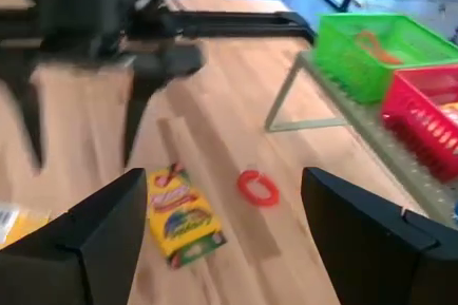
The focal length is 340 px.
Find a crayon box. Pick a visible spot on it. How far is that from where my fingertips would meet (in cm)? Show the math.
Where the fingertips would meet: pixel (233, 176), depth ≈ 10.9 cm
Crayon box: pixel (178, 211), depth ≈ 37.7 cm
Forward = object depth − fingertip depth = 37.7 − 10.9 = 26.8 cm
Right of the fingertips ≈ -3.4 cm
Down from the fingertips ≈ 8.4 cm
Distance = √(forward² + right² + down²) = √(26.8² + (-3.4)² + 8.4²) = 28.3 cm
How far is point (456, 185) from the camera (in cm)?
30.3
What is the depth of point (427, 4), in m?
3.320
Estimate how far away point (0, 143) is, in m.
0.407
